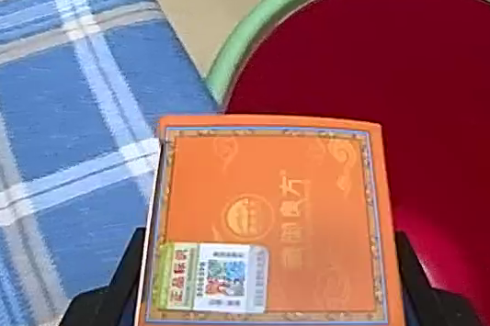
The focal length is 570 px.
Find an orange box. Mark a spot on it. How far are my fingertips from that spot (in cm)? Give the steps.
Where the fingertips would meet: at (277, 246), depth ≈ 13.1 cm
Orange box: at (272, 285), depth ≈ 8.7 cm
Ahead = object depth − fingertip depth = 8.7 − 13.1 = -4.4 cm
Right of the fingertips ≈ -0.1 cm
Down from the fingertips ≈ -0.5 cm
Distance = √(ahead² + right² + down²) = √((-4.4)² + (-0.1)² + (-0.5)²) = 4.4 cm
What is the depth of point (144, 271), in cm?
8.8
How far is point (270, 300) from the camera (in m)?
0.086
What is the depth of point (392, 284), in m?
0.088
